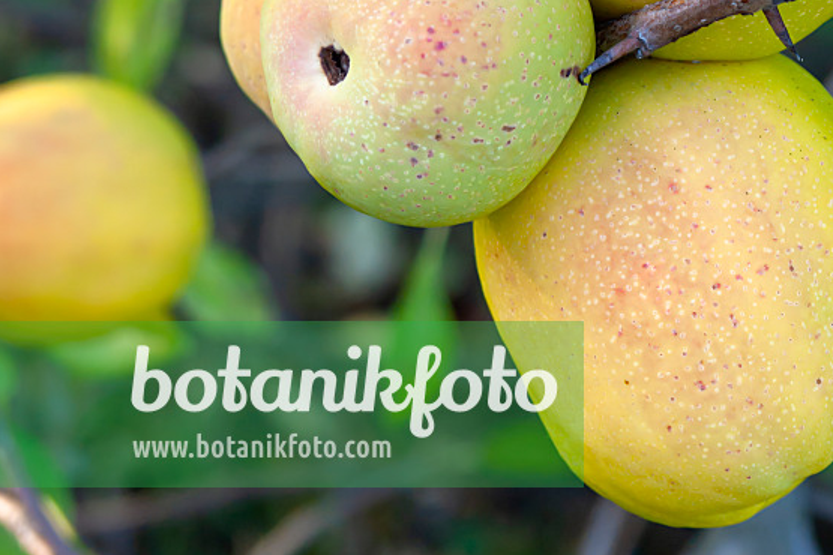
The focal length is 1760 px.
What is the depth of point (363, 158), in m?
0.18
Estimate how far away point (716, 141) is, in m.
0.19
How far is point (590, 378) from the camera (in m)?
0.19
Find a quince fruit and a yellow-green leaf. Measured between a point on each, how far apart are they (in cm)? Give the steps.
Quince fruit: at (710, 287), depth ≈ 18.4 cm
Yellow-green leaf: at (141, 0), depth ≈ 33.5 cm
Gap in the image plane ≈ 10.2 cm
Depth gap = 33.5 - 18.4 = 15.1 cm
Straight-line distance = √(gap in the image plane² + depth gap²) = √(10.2² + 15.1²) = 18.2 cm
